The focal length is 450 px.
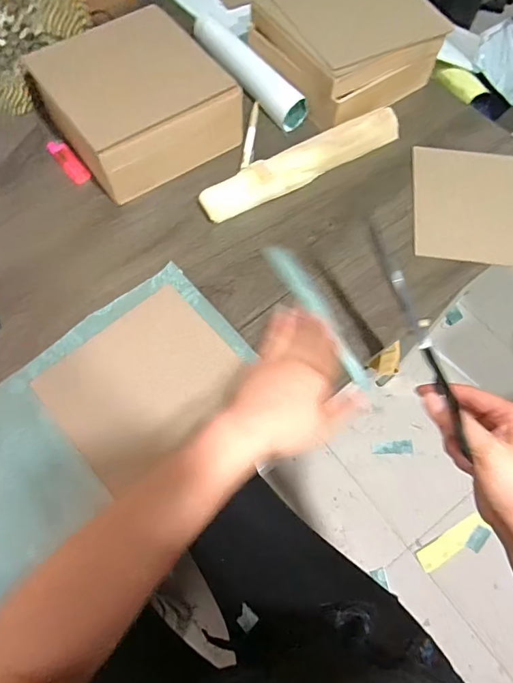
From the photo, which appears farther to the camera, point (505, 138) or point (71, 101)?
point (505, 138)

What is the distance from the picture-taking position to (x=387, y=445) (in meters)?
1.12

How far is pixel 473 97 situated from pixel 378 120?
450mm

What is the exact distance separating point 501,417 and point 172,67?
552 millimetres

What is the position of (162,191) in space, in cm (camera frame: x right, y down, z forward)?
(-11.8, -18.9, 57.7)

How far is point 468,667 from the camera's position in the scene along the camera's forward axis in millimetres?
956

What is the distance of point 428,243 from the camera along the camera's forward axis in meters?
0.55

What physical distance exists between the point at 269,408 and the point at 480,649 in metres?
0.95

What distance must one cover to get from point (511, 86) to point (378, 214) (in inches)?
37.13

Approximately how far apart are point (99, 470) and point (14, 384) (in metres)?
0.13

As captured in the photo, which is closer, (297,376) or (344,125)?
(297,376)

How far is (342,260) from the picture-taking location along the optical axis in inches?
21.43

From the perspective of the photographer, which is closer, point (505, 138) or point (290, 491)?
point (505, 138)

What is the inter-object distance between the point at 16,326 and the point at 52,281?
0.07m

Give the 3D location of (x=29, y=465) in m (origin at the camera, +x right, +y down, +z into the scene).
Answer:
(-0.215, 0.119, 0.429)

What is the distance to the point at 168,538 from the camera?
32.5 centimetres

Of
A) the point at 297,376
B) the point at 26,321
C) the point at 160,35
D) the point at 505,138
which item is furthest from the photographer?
the point at 505,138

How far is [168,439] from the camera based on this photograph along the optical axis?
45.0 centimetres

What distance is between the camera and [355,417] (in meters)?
1.16

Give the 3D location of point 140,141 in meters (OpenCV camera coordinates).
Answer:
(-0.133, -0.230, 0.527)

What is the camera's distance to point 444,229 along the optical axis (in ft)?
1.84

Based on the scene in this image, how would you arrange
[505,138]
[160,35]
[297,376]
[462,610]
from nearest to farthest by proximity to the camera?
1. [297,376]
2. [160,35]
3. [505,138]
4. [462,610]

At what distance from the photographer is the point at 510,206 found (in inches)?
22.73
